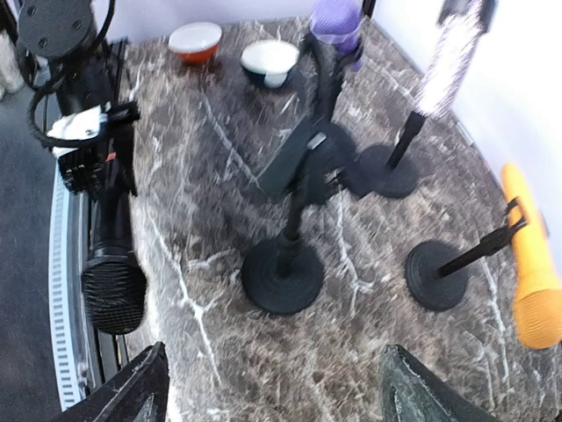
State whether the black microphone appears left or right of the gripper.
Horizontally, the black microphone is offset from the gripper to the left.
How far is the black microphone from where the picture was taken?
The black microphone sits 17.5 centimeters from the camera.
